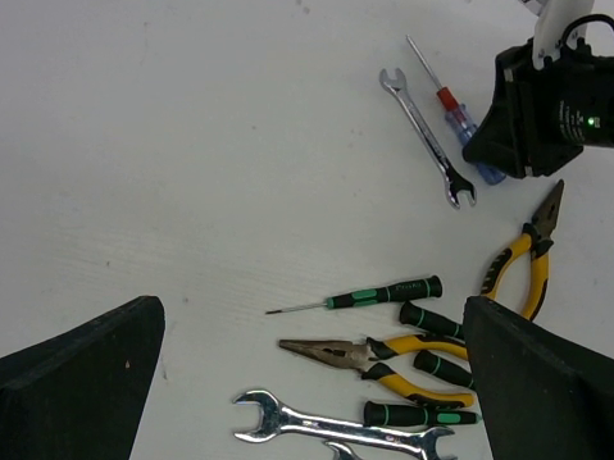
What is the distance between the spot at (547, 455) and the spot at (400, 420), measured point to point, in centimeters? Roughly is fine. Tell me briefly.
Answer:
That's roughly 31 centimeters.
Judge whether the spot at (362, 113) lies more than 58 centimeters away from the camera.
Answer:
No
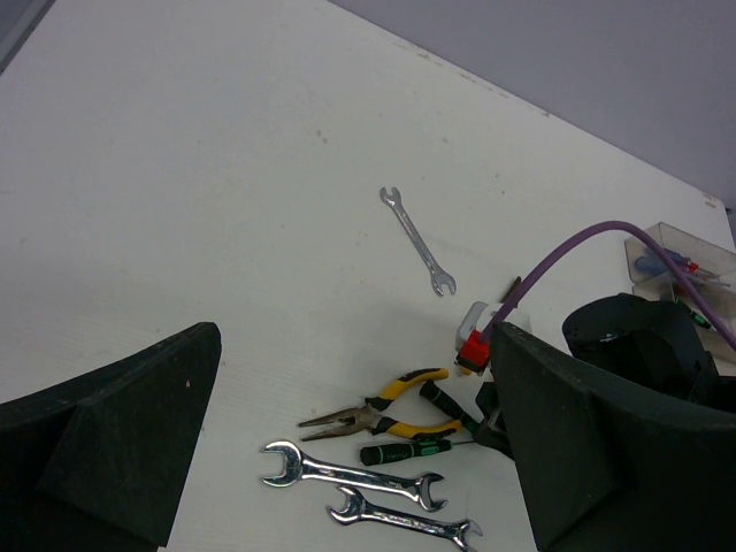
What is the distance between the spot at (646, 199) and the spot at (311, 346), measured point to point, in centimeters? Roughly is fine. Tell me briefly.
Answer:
That's roughly 66 centimeters.
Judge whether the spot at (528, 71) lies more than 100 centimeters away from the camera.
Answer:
No
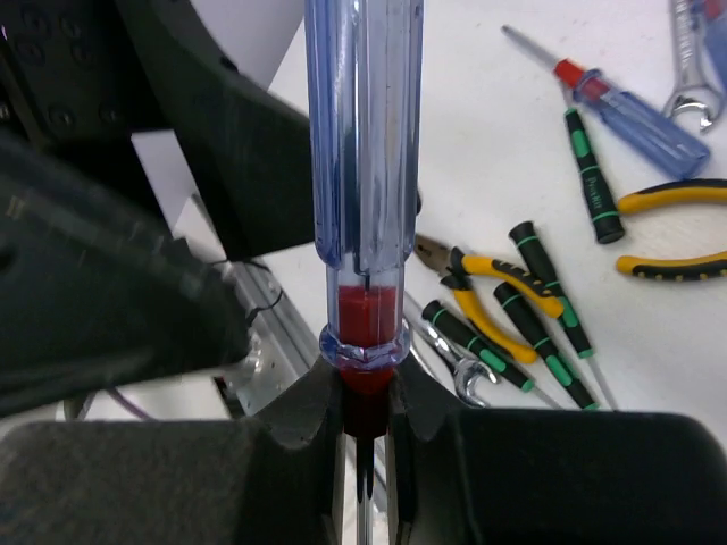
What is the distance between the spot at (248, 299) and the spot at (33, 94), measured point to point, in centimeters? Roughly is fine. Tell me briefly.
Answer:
That's roughly 43 centimeters.
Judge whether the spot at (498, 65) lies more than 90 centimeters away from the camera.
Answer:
No
